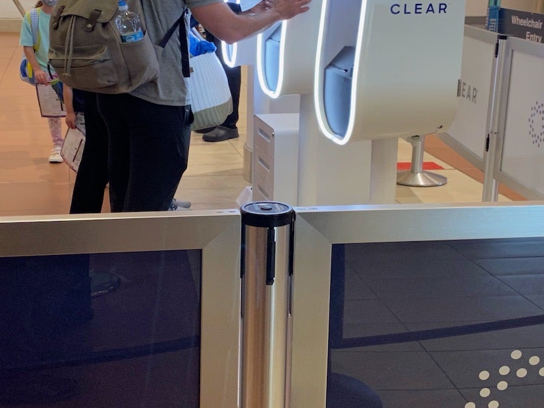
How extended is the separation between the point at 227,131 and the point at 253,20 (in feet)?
12.9

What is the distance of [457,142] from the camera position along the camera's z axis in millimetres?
5223

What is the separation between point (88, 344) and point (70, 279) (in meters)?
0.10

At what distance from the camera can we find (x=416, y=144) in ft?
18.0

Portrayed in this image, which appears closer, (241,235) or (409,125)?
(241,235)

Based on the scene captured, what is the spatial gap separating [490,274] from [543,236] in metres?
0.09

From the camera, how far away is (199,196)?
16.6ft

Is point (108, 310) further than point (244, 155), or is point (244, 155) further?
point (244, 155)

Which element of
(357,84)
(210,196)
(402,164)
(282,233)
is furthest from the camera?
(402,164)

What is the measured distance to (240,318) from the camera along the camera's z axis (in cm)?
116

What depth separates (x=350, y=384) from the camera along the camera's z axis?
1223 millimetres

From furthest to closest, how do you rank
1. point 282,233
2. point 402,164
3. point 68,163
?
point 402,164, point 68,163, point 282,233

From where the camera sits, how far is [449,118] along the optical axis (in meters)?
2.85

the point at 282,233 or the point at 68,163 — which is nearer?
the point at 282,233

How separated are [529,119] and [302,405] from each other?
3151mm

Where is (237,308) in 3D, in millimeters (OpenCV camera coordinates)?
(-46, 139, 1157)

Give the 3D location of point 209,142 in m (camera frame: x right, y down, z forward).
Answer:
(-0.47, -0.47, 6.53)

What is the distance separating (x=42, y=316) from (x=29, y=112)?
6.69 meters

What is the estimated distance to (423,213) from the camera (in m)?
1.15

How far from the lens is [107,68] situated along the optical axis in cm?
266

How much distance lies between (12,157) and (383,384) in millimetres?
5081

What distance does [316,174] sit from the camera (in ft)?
12.4

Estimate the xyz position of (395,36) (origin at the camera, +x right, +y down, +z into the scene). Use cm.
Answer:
(38, -51, 263)
